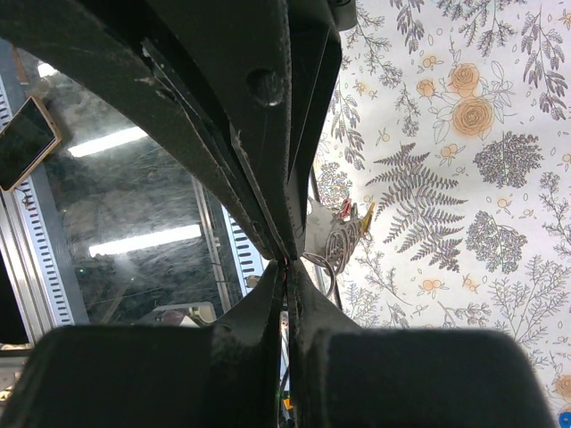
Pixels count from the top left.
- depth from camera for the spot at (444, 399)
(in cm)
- 3.0 cm from the camera.
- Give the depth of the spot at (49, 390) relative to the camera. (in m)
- Depth: 0.031 m.
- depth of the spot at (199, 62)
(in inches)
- Approximately 2.5 in.
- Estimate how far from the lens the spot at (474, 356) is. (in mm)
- Depth: 32 mm.
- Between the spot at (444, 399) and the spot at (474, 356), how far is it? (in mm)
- ~5 mm
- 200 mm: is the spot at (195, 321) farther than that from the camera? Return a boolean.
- true
